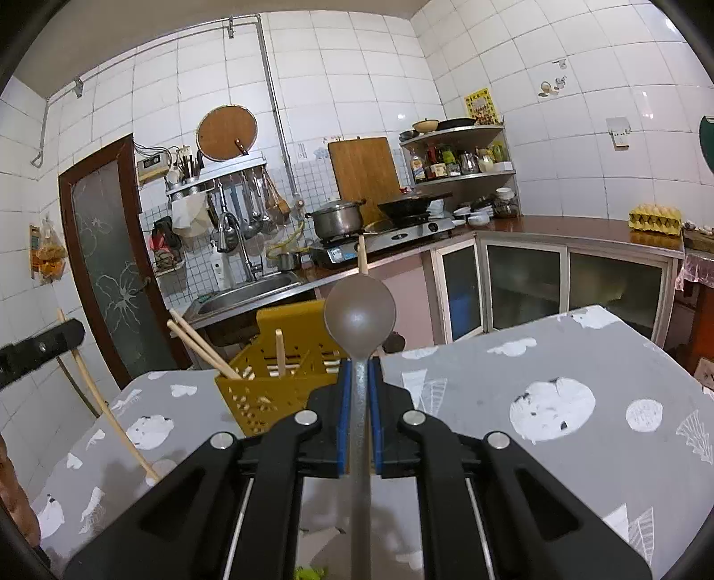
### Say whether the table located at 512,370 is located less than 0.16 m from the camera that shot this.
no

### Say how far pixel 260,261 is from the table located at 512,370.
1.42 m

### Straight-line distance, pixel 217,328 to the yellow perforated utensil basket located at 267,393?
0.98 m

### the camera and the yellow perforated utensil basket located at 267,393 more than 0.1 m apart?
yes

